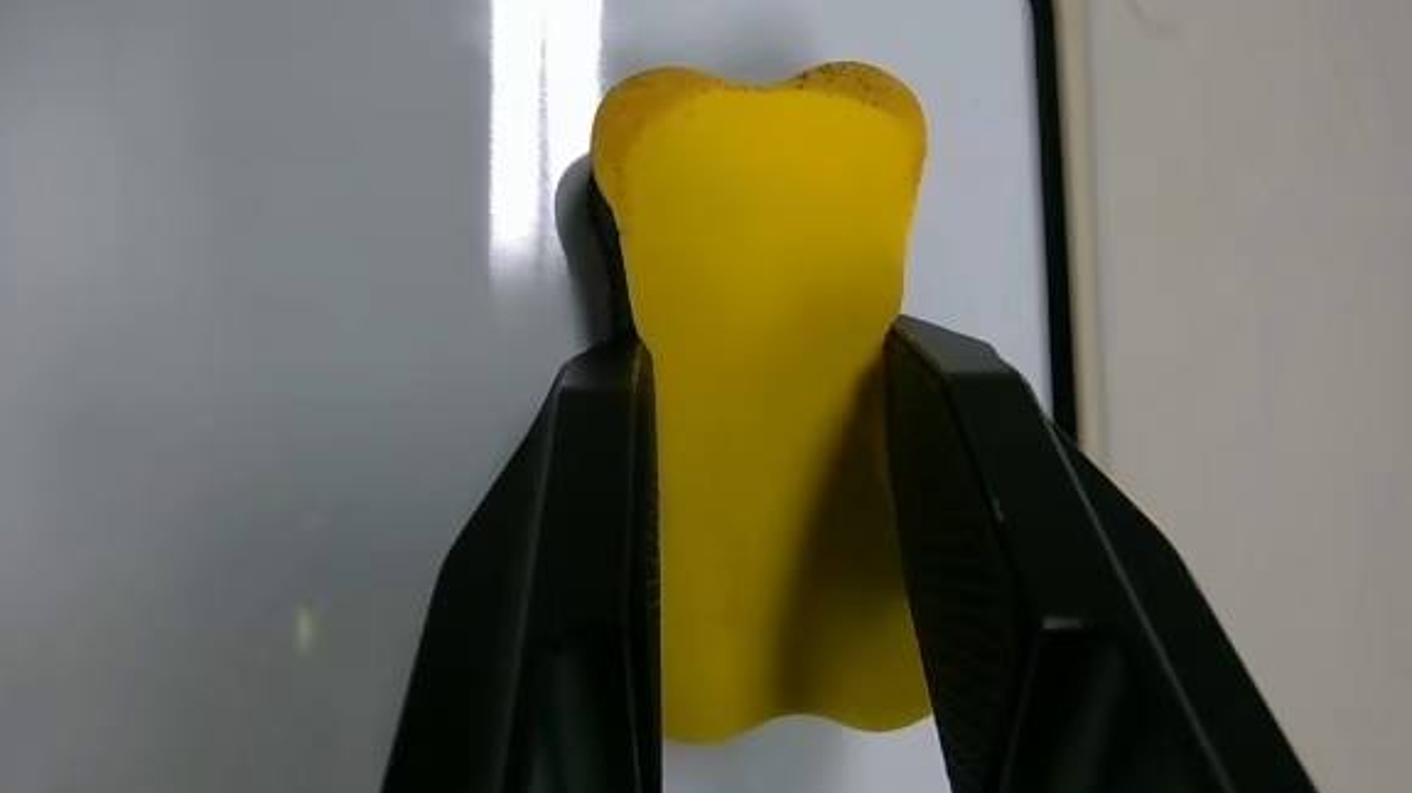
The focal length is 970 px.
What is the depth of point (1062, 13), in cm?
13.6
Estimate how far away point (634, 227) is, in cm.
9.3
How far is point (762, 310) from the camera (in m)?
0.094
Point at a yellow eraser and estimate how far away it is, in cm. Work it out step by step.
Position in the image: (760, 205)
Edges: (756, 85), (782, 718)
Apparent size = sqrt((782 - 756)^2 + (718 - 85)^2) = 634 px
Physical size: about 6.3 cm
Distance from the camera = focal length * physical size / apparent size = 970 * 6.3 / 634 = 9.6 cm
